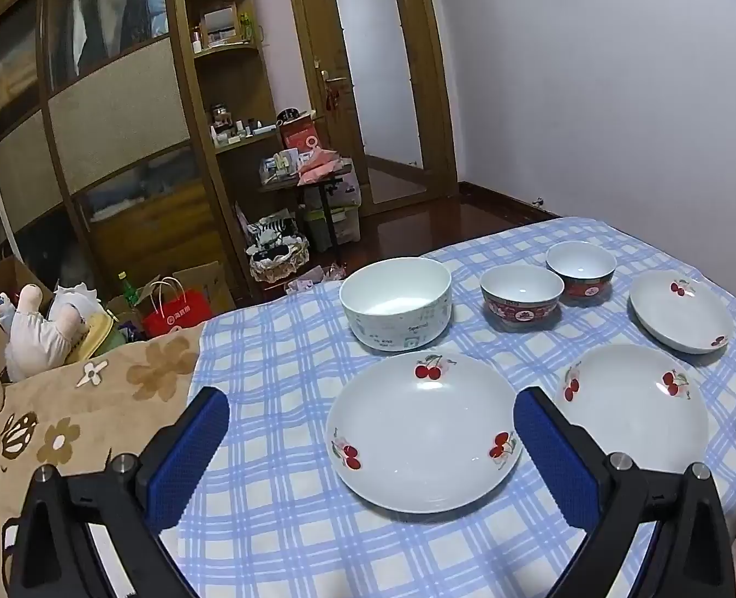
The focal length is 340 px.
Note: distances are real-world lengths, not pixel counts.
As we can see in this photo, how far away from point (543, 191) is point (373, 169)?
43.59 inches

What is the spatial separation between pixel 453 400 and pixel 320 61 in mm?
2016

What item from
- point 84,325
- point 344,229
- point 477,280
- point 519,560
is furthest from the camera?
point 344,229

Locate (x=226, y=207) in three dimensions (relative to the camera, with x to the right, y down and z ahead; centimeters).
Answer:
(-59.9, -38.5, 129.8)

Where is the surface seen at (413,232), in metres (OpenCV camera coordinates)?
(0.257, -0.378, 1.894)

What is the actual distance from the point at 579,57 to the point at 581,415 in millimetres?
1568

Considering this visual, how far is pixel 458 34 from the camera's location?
5.327 feet

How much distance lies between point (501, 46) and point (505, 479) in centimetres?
202.2

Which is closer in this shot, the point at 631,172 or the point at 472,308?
the point at 472,308

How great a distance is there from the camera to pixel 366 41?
1666mm

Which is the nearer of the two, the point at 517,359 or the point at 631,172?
the point at 517,359

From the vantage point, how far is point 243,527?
24.9cm

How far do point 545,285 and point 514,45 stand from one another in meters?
1.675

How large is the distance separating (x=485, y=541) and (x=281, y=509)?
7.23 inches

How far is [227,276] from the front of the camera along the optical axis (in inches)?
56.59

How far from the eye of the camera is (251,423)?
1.160ft

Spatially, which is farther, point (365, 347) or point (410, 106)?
point (410, 106)

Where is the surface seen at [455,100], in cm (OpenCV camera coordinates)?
(60.6, -137.5, 199.5)

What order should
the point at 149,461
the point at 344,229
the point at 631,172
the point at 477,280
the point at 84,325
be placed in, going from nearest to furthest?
1. the point at 149,461
2. the point at 477,280
3. the point at 84,325
4. the point at 631,172
5. the point at 344,229

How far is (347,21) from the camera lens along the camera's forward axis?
1561 mm

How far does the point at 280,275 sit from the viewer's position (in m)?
1.376

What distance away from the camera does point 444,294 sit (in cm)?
39.1

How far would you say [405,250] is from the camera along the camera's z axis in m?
1.723
